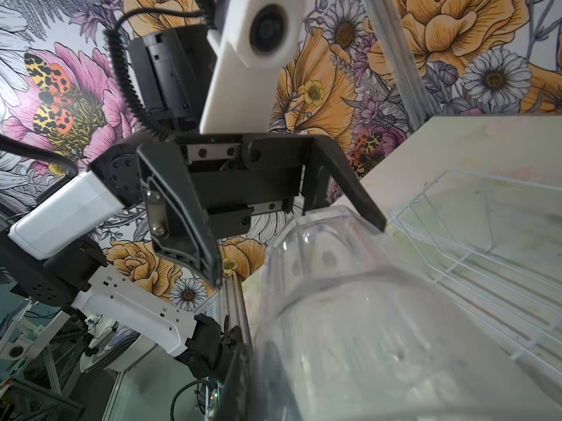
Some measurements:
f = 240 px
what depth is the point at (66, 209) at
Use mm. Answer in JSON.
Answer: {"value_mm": 250}
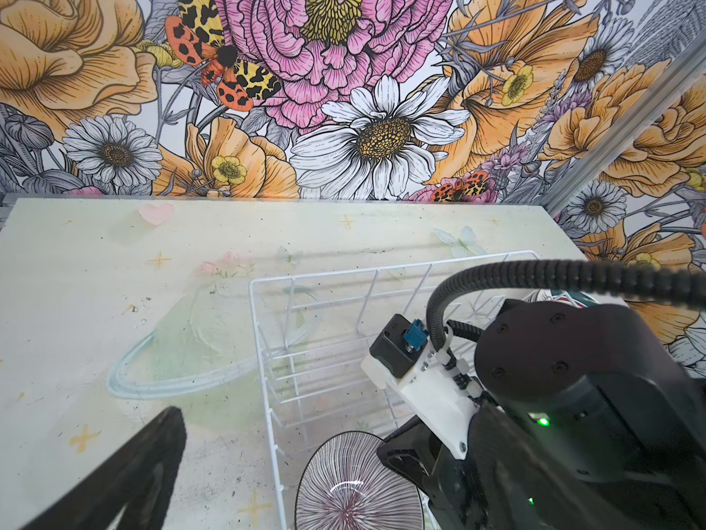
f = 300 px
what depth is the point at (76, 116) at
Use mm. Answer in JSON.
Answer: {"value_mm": 381}
